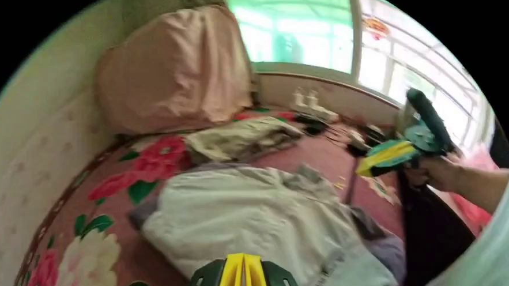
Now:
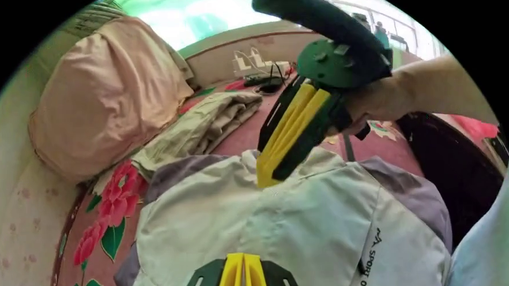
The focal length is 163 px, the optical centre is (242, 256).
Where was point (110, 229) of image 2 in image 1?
[141, 182]
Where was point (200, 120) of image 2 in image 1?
[251, 133]
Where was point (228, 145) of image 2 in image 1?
[263, 161]
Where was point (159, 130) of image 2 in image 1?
[213, 124]
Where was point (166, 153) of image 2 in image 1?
[216, 145]
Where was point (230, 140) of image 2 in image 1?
[266, 158]
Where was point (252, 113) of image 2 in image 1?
[291, 145]
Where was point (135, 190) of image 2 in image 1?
[175, 161]
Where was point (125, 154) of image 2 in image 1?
[174, 130]
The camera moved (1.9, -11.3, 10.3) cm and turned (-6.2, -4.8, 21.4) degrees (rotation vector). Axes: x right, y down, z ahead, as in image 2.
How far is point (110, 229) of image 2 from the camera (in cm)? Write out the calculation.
Same point in image 1: (141, 182)
Lens distortion: too large to triangulate
Depth ≈ 52.9 cm
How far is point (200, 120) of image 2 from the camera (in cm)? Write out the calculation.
Same point in image 1: (251, 133)
Lens distortion: too large to triangulate
Depth ≈ 38.1 cm
